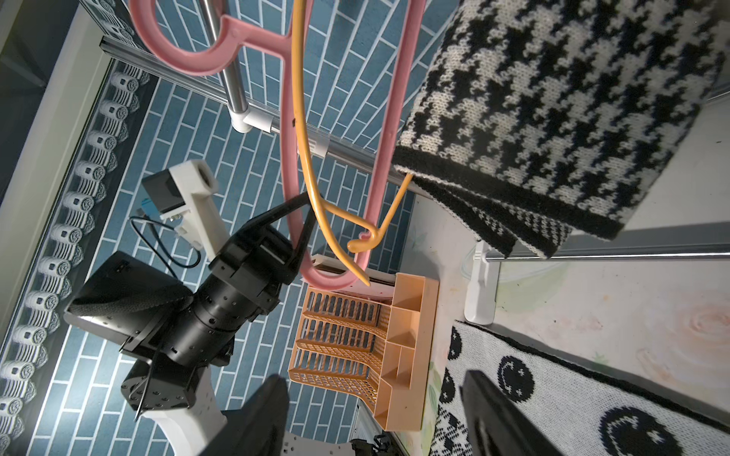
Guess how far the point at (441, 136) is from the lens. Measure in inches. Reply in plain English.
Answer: Along the camera's viewing axis, the point at (441, 136) is 7 in out.
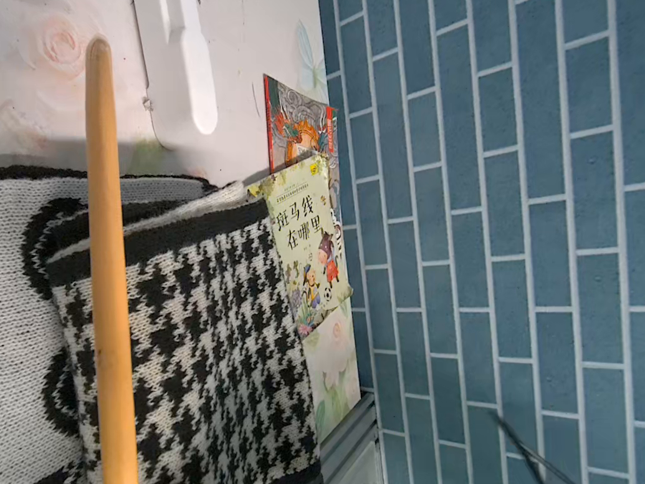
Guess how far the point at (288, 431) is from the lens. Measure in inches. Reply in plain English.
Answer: Along the camera's viewing axis, the point at (288, 431) is 14 in out.
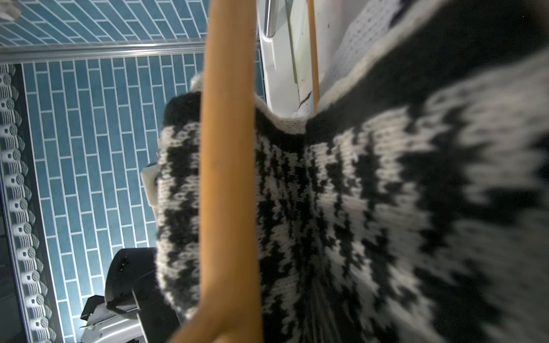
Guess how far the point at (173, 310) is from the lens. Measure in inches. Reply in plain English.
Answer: Along the camera's viewing axis, the point at (173, 310) is 3 in out.
